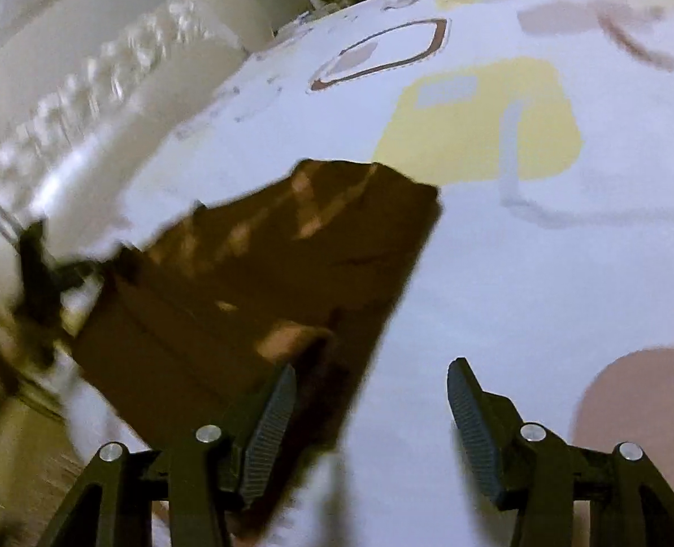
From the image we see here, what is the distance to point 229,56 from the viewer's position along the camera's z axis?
1309mm

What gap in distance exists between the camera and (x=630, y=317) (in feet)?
0.36

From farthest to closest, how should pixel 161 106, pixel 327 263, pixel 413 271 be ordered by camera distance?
pixel 161 106 > pixel 327 263 > pixel 413 271

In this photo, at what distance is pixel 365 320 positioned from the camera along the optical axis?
18.2 cm

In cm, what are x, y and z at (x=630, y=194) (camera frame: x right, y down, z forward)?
(16.1, -4.5, 13.7)

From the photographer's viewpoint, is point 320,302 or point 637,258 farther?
point 320,302

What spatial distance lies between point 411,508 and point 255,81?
1.05 m

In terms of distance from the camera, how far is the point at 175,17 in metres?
1.15

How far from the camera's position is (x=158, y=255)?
0.41 meters

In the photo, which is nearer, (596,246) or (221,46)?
(596,246)

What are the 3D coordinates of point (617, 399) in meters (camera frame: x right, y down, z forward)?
(0.108, 0.050, 0.096)

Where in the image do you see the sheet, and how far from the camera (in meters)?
(542, 281), 0.144 meters

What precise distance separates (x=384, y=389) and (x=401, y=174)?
0.15m

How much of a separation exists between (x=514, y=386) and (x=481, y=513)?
0.06m

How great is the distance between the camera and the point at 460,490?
0.365ft

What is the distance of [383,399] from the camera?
15.4 centimetres

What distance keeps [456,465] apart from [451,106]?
0.941ft

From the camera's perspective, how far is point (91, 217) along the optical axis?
912 millimetres
